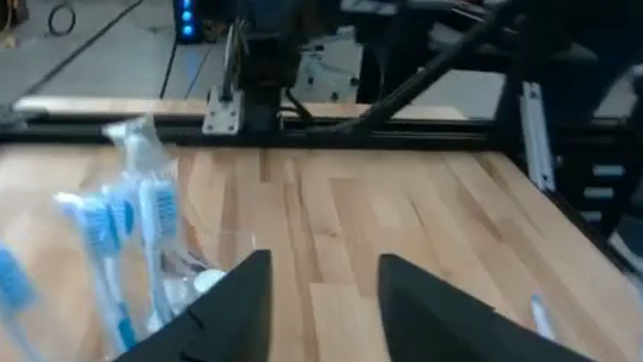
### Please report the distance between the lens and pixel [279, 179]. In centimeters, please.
61.5

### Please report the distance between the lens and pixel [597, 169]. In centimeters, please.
75.3

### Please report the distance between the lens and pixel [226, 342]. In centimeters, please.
6.3

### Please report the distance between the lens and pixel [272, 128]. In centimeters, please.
65.4

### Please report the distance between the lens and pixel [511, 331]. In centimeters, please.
6.9

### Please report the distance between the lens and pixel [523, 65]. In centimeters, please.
65.4

